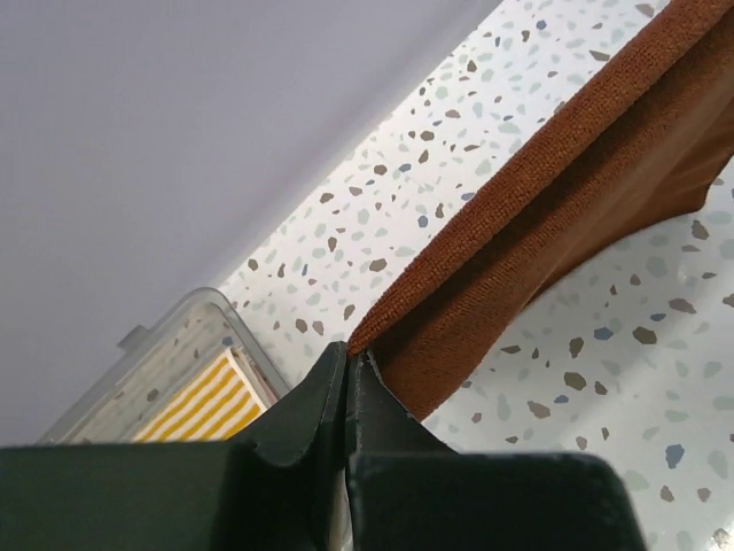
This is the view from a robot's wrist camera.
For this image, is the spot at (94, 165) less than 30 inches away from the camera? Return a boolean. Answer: true
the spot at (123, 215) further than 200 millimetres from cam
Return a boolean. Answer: true
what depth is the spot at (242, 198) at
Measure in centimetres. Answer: 56.0 centimetres
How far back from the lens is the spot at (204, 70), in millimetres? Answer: 430 millimetres
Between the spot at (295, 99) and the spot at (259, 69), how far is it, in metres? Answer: 0.061 metres
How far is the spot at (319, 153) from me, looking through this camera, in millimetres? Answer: 589 millimetres
